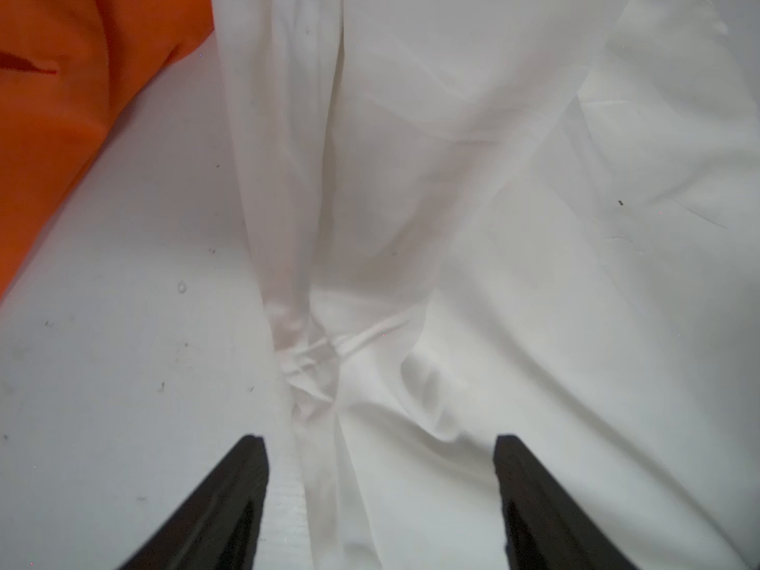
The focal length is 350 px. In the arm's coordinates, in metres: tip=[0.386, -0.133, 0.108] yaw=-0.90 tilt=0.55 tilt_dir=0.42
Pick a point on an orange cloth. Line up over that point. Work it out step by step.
Orange cloth: pixel (34, 38)
Going straight down, the gripper lands at: (359, 366)
Offset right in the image ≈ -0.131 m
Offset up in the image ≈ 0.134 m
Image right, in the arm's axes = (cos(yaw), sin(yaw)) = (cos(-0.90), sin(-0.90)) = (0.622, -0.783)
Image up, in the arm's axes = (-sin(yaw), cos(yaw)) = (0.783, 0.622)
Move = offset right × image right + offset up × image up = -0.131 × (0.622, -0.783) + 0.134 × (0.783, 0.622) = (0.023, 0.186) m
New position = tip + move = (0.386, -0.133) + (0.023, 0.186) = (0.409, 0.053) m
Length of the move = √(0.023² + 0.186²) = 0.187 m
Already lined up (within 0.02 m)? 0.187 ≥ 0.02, so no
